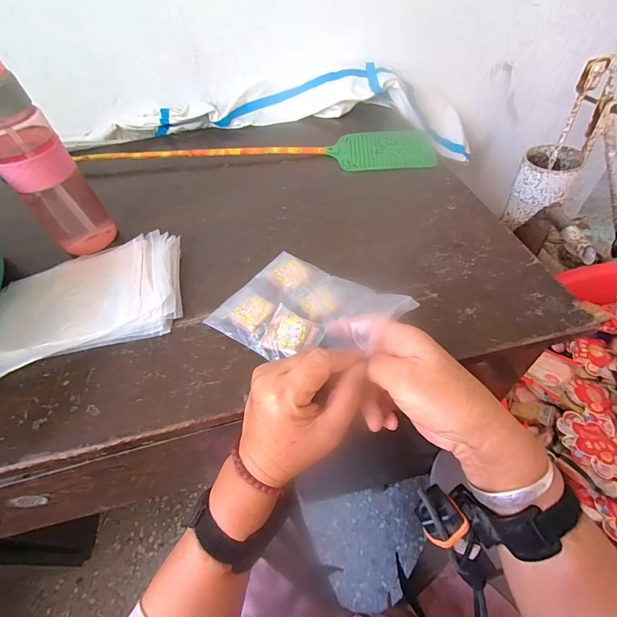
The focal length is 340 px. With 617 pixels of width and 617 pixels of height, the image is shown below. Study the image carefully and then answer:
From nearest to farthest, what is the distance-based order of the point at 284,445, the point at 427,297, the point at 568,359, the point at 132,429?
1. the point at 284,445
2. the point at 132,429
3. the point at 427,297
4. the point at 568,359

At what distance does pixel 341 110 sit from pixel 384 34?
0.533 ft

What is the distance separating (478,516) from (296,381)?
0.175m

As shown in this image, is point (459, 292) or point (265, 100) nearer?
point (459, 292)

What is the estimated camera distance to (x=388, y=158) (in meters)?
0.564

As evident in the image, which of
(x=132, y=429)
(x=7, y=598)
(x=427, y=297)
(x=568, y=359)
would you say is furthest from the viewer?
(x=7, y=598)

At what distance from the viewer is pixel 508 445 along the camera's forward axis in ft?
0.754

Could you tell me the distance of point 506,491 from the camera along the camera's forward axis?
0.237 metres

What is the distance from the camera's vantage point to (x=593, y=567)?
0.226 meters

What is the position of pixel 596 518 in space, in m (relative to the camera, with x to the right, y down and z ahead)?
(0.398, 0.290, 0.470)

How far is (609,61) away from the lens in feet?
1.768

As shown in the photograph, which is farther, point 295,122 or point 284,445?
point 295,122

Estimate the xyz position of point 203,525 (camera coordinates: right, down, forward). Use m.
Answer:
(-0.084, 0.175, 0.273)

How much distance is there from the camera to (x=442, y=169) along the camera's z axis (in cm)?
52.2

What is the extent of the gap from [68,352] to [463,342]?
414 millimetres

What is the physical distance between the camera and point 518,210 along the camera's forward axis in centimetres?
72.8

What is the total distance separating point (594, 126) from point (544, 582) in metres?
0.750

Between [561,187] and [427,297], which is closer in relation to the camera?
[427,297]

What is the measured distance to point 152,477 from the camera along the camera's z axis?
373mm

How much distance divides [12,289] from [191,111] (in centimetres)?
47.1

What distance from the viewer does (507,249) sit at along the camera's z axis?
0.411 m

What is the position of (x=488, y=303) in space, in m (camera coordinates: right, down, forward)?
(0.195, -0.005, 0.367)

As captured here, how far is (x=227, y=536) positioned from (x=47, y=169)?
1.436 feet
